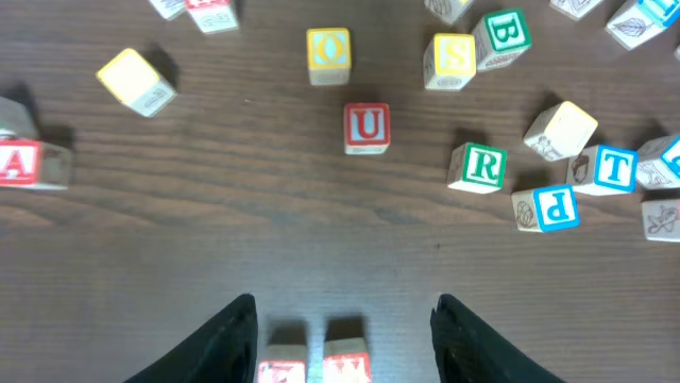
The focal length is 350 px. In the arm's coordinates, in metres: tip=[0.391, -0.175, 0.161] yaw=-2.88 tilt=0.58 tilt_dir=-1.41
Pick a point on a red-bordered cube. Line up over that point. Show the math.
Red-bordered cube: at (367, 116)
Going straight down, the gripper lands at: (326, 262)
Error right in the image ~ 0.025 m
Error up in the image ~ 0.102 m
Image right, in the arm's axes = (cos(yaw), sin(yaw)) = (cos(-2.88), sin(-2.88)) = (-0.966, -0.259)
Image up, in the arm's axes = (-sin(yaw), cos(yaw)) = (0.259, -0.966)
Move = error right * image right + error up * image up = 0.025 * (-0.966, -0.259) + 0.102 * (0.259, -0.966) = (0.002, -0.105) m
Target = tip + move = (0.391, -0.175) + (0.002, -0.105) = (0.393, -0.280) m
Distance to move = sqrt(0.002**2 + (-0.105)**2) = 0.105 m
Lined up to begin with (within 0.02 m)? 0.105 >= 0.02, so no
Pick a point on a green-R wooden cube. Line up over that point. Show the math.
Green-R wooden cube: at (502, 32)
Going straight down, the gripper lands at: (326, 262)
Error right in the image ~ 0.123 m
Error up in the image ~ 0.167 m
Image right, in the arm's axes = (cos(yaw), sin(yaw)) = (cos(-2.88), sin(-2.88)) = (-0.966, -0.259)
Image up, in the arm's axes = (-sin(yaw), cos(yaw)) = (0.259, -0.966)
Move = error right * image right + error up * image up = 0.123 * (-0.966, -0.259) + 0.167 * (0.259, -0.966) = (-0.076, -0.193) m
Target = tip + move = (0.391, -0.175) + (-0.076, -0.193) = (0.315, -0.368) m
Distance to move = sqrt((-0.076)**2 + (-0.193)**2) = 0.207 m
Lined up to begin with (within 0.02 m)? 0.207 >= 0.02, so no
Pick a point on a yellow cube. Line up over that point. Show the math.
Yellow cube: at (129, 76)
Going straight down, the gripper lands at: (326, 262)
Error right in the image ~ -0.138 m
Error up in the image ~ 0.127 m
Image right, in the arm's axes = (cos(yaw), sin(yaw)) = (cos(-2.88), sin(-2.88)) = (-0.966, -0.259)
Image up, in the arm's axes = (-sin(yaw), cos(yaw)) = (0.259, -0.966)
Move = error right * image right + error up * image up = -0.138 * (-0.966, -0.259) + 0.127 * (0.259, -0.966) = (0.166, -0.087) m
Target = tip + move = (0.391, -0.175) + (0.166, -0.087) = (0.557, -0.262) m
Distance to move = sqrt(0.166**2 + (-0.087)**2) = 0.187 m
Lined up to begin with (within 0.02 m)? 0.187 >= 0.02, so no
